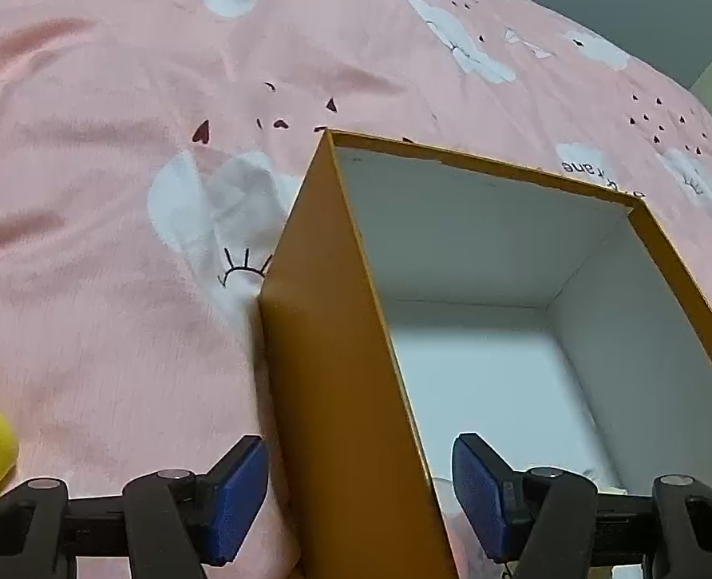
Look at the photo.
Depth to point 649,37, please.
Around 219.9 centimetres.
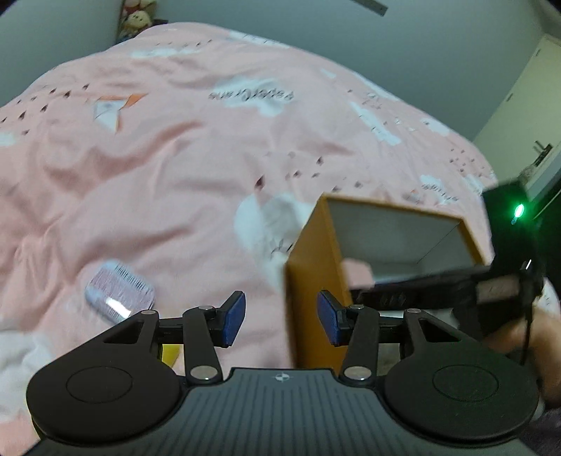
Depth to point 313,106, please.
Around 49.1 centimetres.
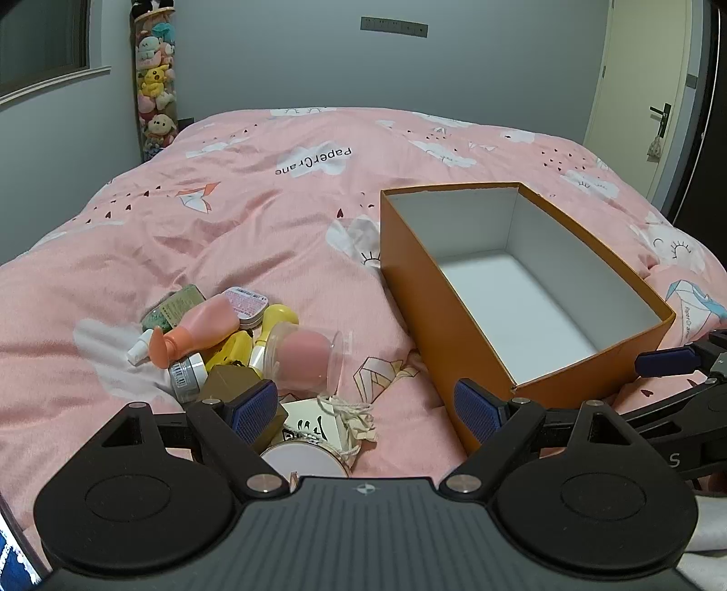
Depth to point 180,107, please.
Around 174.2 centimetres.
